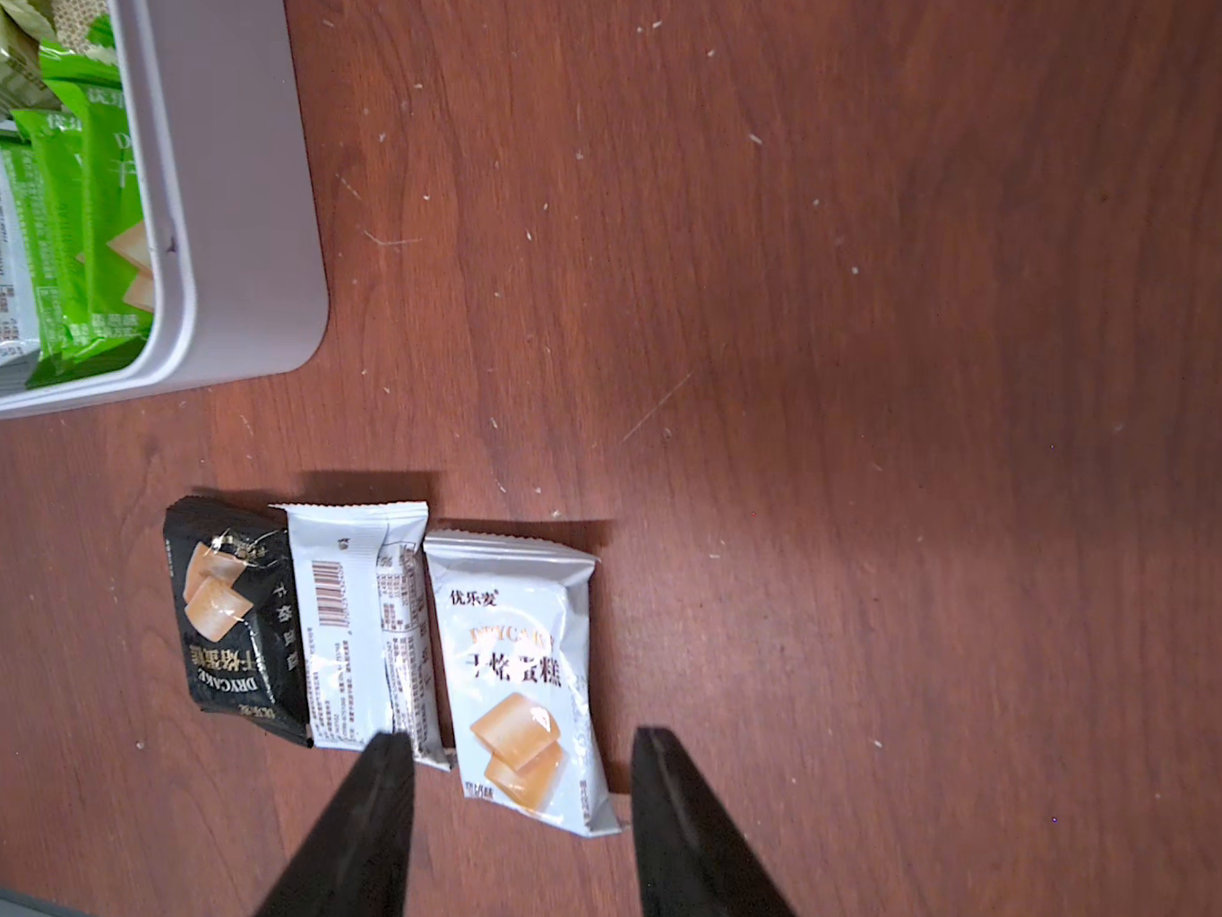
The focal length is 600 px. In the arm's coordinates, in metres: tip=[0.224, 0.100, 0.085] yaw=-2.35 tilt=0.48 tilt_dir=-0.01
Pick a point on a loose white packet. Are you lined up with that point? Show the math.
Loose white packet: at (519, 670)
Spot straight below the gripper: (633, 587)
Gap right in the image: about -0.028 m
Gap up in the image: about -0.021 m
Image right, in the arm's axes = (cos(yaw), sin(yaw)) = (cos(-2.35), sin(-2.35)) = (-0.703, -0.711)
Image up, in the arm's axes = (-sin(yaw), cos(yaw)) = (0.711, -0.703)
Move = gap right * image right + gap up * image up = -0.028 * (-0.703, -0.711) + (-0.021) * (0.711, -0.703) = (0.005, 0.035) m
New position = tip + move = (0.224, 0.100) + (0.005, 0.035) = (0.229, 0.135) m
Length of the move = sqrt(0.005^2 + 0.035^2) = 0.035 m
Lined up (within 0.02 m)? 0.035 >= 0.02, so no
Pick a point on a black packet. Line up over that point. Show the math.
Black packet: at (238, 609)
Spot straight below the gripper: (633, 587)
Gap right in the image: about -0.127 m
Gap up in the image: about -0.018 m
Image right, in the arm's axes = (cos(yaw), sin(yaw)) = (cos(-2.35), sin(-2.35)) = (-0.703, -0.711)
Image up, in the arm's axes = (-sin(yaw), cos(yaw)) = (0.711, -0.703)
Move = gap right * image right + gap up * image up = -0.127 * (-0.703, -0.711) + (-0.018) * (0.711, -0.703) = (0.076, 0.103) m
New position = tip + move = (0.224, 0.100) + (0.076, 0.103) = (0.300, 0.203) m
Length of the move = sqrt(0.076^2 + 0.103^2) = 0.128 m
Already lined up (within 0.02 m)? 0.128 >= 0.02, so no
